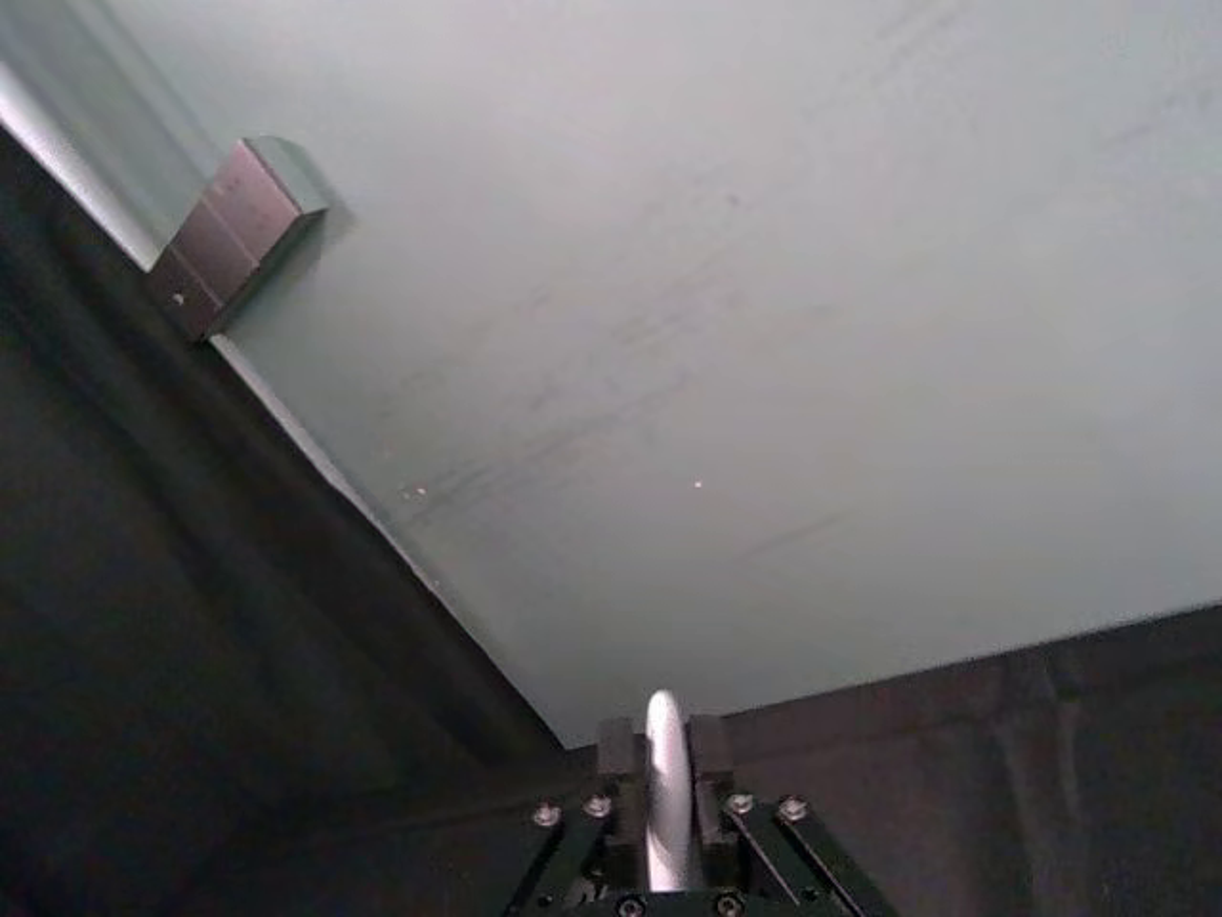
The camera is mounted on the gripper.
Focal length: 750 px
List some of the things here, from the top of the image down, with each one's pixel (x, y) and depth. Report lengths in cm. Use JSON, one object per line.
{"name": "brown metal block", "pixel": [258, 201], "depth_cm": 73.6}
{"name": "black curtain", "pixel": [199, 635], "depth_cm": 85.3}

